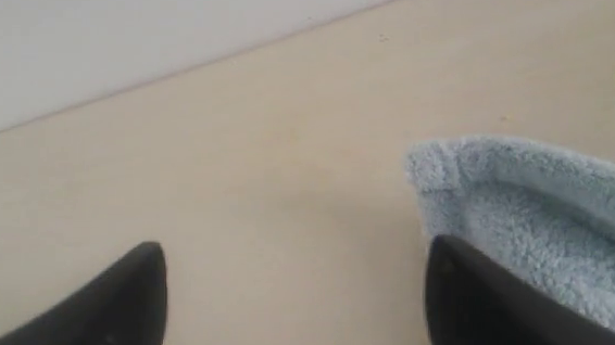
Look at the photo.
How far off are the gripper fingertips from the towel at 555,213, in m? 0.126 m.
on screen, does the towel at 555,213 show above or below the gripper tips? Above.
